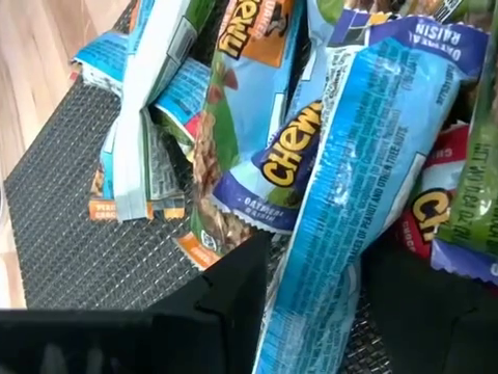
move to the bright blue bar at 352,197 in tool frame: right: 0.6 cm, up: 2.5 cm, back: 1.7 cm
